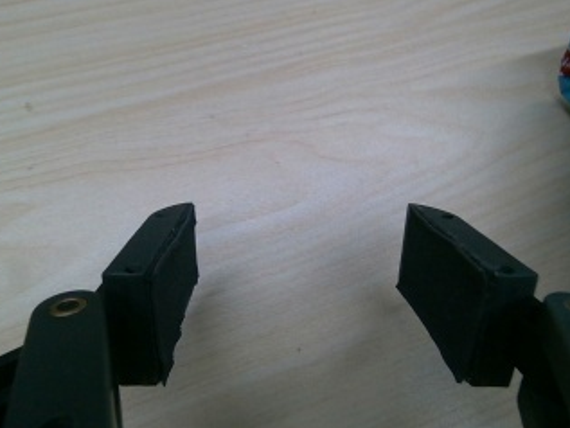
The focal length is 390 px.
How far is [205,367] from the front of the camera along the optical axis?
103 mm

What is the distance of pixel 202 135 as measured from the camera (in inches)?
5.44

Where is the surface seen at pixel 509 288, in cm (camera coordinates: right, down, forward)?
(3.8, 1.3, 6.7)

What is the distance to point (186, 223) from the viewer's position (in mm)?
86

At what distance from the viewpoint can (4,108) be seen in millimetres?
142

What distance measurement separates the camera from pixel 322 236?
121mm

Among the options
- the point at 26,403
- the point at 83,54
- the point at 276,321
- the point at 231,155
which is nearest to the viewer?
the point at 26,403

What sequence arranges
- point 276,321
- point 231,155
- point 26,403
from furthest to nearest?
point 231,155
point 276,321
point 26,403

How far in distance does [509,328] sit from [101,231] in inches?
4.34

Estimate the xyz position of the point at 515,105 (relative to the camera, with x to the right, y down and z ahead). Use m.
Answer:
(0.085, -0.040, 0.148)

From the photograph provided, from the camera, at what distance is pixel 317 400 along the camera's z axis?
3.94 inches

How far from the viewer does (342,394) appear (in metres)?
0.101

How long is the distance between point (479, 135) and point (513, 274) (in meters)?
0.088

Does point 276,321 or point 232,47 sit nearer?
point 276,321

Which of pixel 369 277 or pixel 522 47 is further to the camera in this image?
pixel 522 47

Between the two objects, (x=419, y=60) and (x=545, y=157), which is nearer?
(x=545, y=157)

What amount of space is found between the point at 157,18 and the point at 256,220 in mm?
108

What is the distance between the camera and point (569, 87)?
0.143m

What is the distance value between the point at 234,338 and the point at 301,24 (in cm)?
13.2

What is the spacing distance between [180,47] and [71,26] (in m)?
0.052

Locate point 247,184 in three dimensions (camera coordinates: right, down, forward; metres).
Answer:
(-0.013, -0.010, 0.129)

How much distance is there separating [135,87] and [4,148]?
0.051m

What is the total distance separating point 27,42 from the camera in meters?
0.159
